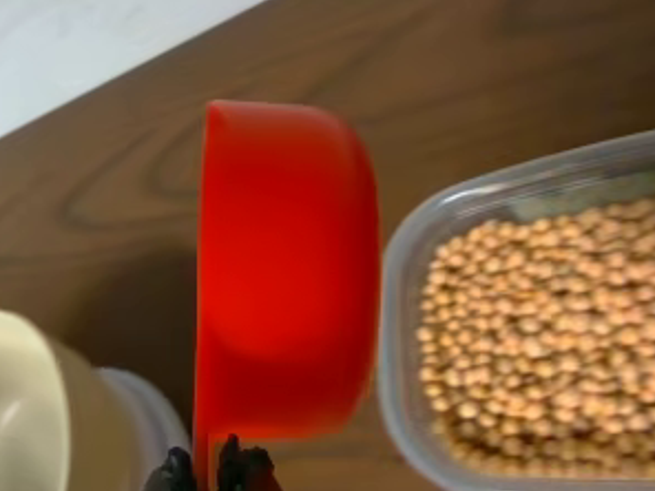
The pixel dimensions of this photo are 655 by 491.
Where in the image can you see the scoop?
(288, 266)

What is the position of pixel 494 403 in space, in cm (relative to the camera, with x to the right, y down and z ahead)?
(5.7, 5.6, 26.6)

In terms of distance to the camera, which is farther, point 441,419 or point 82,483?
point 82,483

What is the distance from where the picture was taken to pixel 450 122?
1.247 ft

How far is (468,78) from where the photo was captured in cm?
38.4

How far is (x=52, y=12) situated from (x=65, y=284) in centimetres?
19.0

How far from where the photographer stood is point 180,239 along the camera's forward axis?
44.6cm

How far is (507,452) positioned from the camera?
0.256 meters

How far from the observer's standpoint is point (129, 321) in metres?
0.444

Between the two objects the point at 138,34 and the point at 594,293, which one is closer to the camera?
the point at 594,293

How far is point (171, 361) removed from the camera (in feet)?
1.366

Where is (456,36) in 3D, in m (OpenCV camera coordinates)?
(0.065, -0.109, 0.396)

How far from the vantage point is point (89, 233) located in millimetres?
495

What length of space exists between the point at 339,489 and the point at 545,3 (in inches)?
10.03

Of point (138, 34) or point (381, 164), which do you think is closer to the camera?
point (381, 164)

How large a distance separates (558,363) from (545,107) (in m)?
0.143

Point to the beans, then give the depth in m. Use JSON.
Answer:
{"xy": [640, 319], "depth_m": 0.256}

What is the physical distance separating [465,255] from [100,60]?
13.82 inches

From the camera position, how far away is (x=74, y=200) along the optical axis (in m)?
0.517
